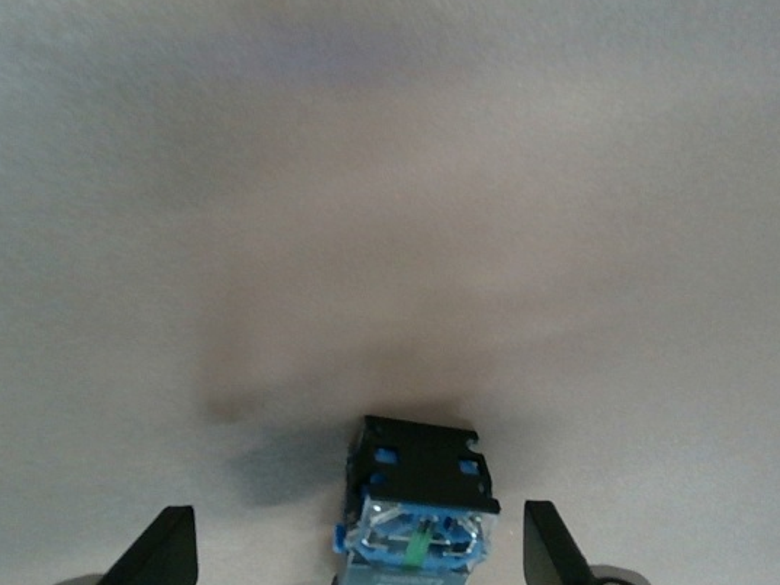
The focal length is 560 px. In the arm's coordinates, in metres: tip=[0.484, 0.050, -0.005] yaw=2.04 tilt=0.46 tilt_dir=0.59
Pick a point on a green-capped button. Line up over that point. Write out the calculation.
Green-capped button: pixel (416, 523)
Spot straight below the gripper: (362, 516)
Offset right in the picture ≈ 0.013 m
Offset up in the picture ≈ 0.024 m
Picture right, in the arm's axes = (cos(yaw), sin(yaw)) = (cos(2.04), sin(2.04)) = (-0.452, 0.892)
Picture up, in the arm's axes = (-sin(yaw), cos(yaw)) = (-0.892, -0.452)
Move = offset right · picture right + offset up · picture up = 0.013 · (-0.452, 0.892) + 0.024 · (-0.892, -0.452) = (-0.027, 0.001) m
Target = tip + move = (0.484, 0.050) + (-0.027, 0.001) = (0.457, 0.051) m
Length of the move = √((-0.027)² + 0.001²) = 0.027 m
Lined up already (within 0.02 m)? 0.027 ≥ 0.02, so no
